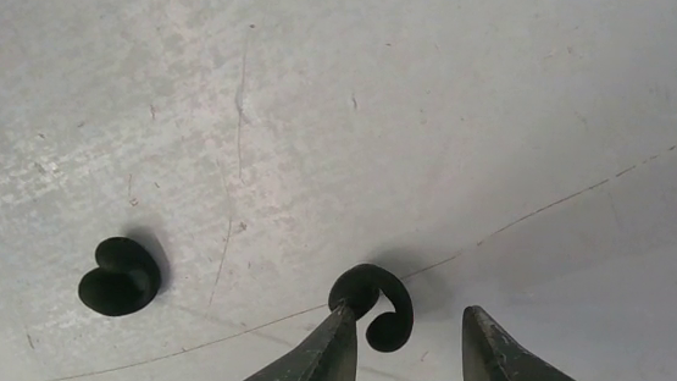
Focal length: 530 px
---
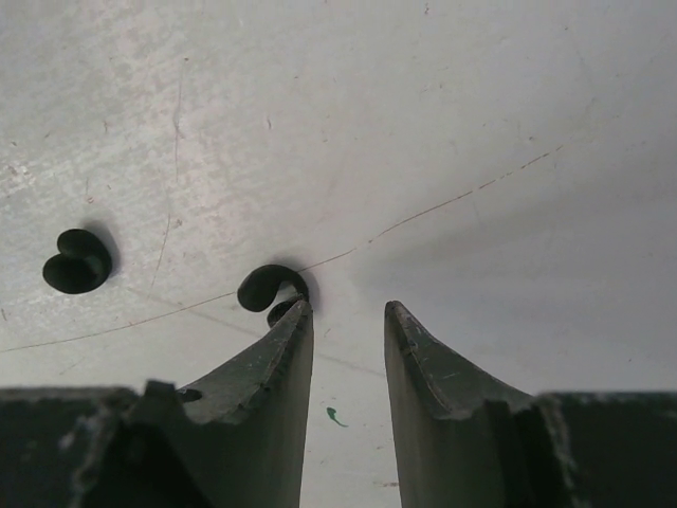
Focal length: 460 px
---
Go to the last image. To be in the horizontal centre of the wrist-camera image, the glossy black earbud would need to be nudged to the right.
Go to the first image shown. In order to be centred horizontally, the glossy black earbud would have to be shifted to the right.
